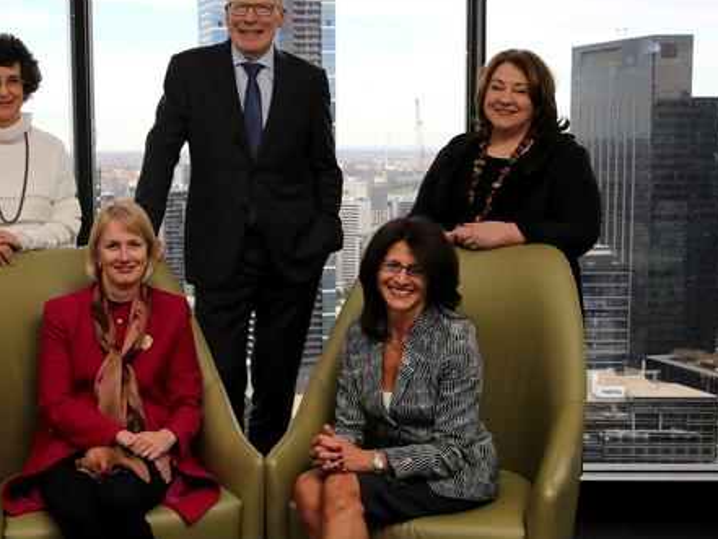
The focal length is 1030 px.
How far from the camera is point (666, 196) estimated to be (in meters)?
3.60

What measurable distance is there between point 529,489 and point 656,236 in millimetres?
1382

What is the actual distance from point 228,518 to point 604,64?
207cm

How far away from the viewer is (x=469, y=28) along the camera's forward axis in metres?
3.50

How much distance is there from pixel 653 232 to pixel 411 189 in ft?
2.77

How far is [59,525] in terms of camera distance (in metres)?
2.23

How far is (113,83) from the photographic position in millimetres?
3441

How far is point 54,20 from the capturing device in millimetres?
3398

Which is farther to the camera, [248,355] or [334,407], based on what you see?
[248,355]

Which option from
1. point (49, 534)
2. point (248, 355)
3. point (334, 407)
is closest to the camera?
point (49, 534)

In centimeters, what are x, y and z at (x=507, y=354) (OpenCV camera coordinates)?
(38, 22, 270)

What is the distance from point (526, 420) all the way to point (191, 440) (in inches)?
33.5

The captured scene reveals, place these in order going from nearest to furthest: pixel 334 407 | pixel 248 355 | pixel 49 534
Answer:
pixel 49 534, pixel 334 407, pixel 248 355

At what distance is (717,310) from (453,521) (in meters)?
1.73

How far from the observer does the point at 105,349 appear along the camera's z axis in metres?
2.45

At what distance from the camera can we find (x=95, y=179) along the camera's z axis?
3.49m

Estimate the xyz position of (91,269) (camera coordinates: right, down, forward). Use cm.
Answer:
(-66, 0, 249)

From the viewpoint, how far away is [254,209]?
2.91m

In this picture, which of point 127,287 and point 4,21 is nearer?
point 127,287

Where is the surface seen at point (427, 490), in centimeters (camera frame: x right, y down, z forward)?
(15, 50, 232)

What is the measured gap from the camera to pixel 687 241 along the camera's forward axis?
361 centimetres

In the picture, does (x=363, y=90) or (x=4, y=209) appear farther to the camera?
(x=363, y=90)

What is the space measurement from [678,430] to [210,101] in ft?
6.52
